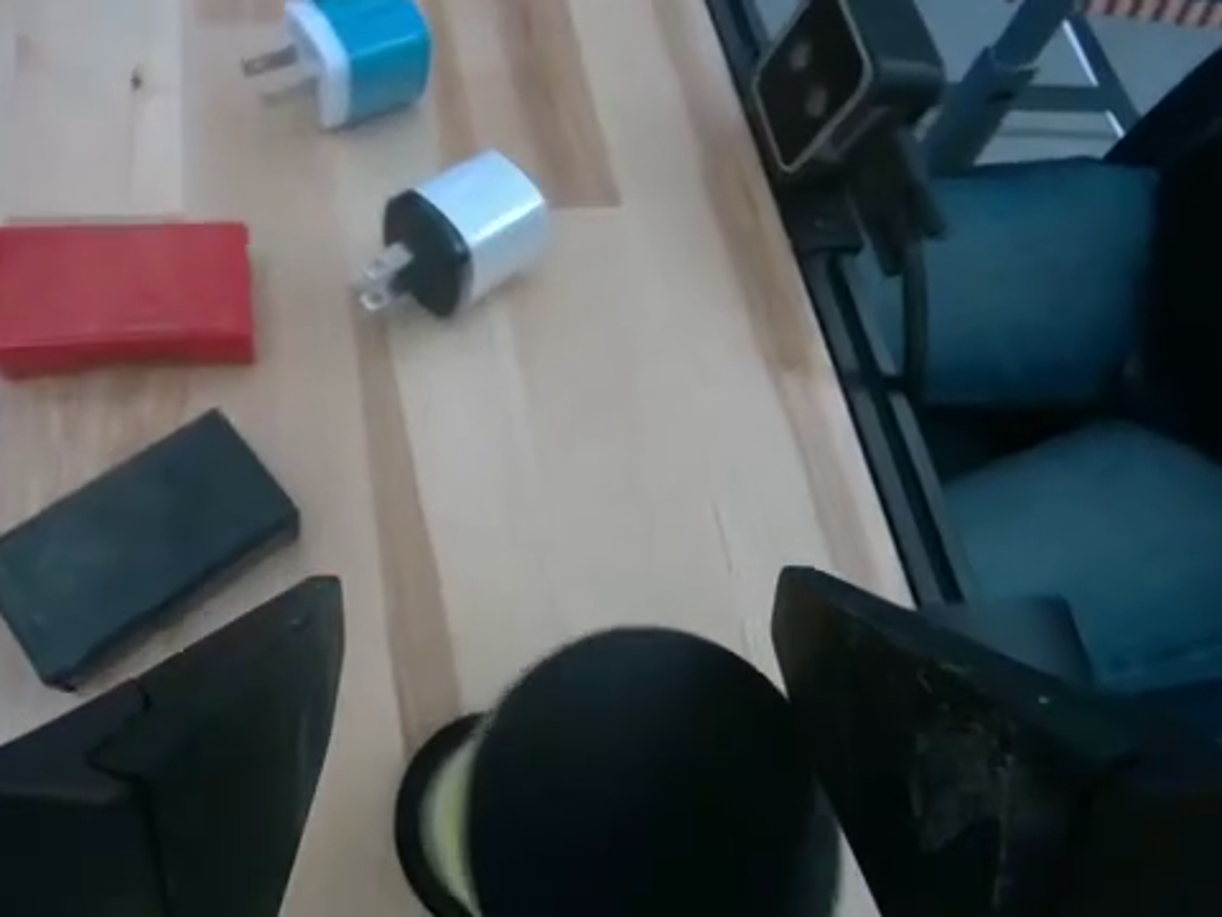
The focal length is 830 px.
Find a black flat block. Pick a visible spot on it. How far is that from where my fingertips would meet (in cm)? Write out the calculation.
Where the fingertips would meet: at (570, 611), depth ~ 11.0 cm
Black flat block: at (133, 541), depth ~ 17.9 cm
Ahead = object depth - fingertip depth = 17.9 - 11.0 = 6.9 cm
Right of the fingertips ~ -8.9 cm
Down from the fingertips ~ -0.3 cm
Distance = sqrt(ahead**2 + right**2 + down**2) = sqrt(6.9**2 + (-8.9)**2 + (-0.3)**2) = 11.3 cm
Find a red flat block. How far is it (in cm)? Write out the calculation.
Pixel: (115, 289)
Edge pixels: (118, 222), (118, 365)
Apparent size = 365 - 222 = 143 px
Real size ~ 3.6 cm
Distance = focal length * real size / apparent size = 830 * 3.6 / 143 = 20.9 cm
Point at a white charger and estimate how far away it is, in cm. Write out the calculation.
Pixel: (467, 227)
Edge pixels: (355, 289), (540, 197)
Apparent size = sqrt((540 - 355)**2 + (289 - 197)**2) = 207 px
Real size ~ 5.4 cm
Distance = focal length * real size / apparent size = 830 * 5.4 / 207 = 21.7 cm
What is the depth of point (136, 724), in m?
0.065
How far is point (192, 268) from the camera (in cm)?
20.6
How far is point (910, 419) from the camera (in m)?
0.246
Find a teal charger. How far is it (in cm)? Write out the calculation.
Pixel: (357, 52)
Edge pixels: (245, 64), (428, 64)
Apparent size = 428 - 245 = 183 px
Real size ~ 5.4 cm
Distance = focal length * real size / apparent size = 830 * 5.4 / 183 = 24.5 cm
